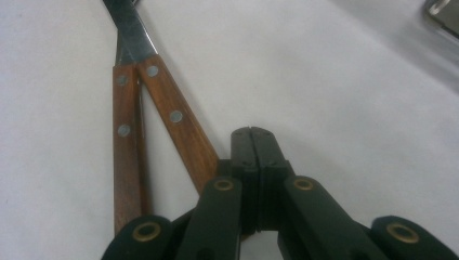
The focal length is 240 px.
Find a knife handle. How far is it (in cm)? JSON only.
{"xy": [193, 145], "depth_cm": 9.7}
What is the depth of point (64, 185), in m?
0.120
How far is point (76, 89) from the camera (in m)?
0.133
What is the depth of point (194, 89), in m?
0.126
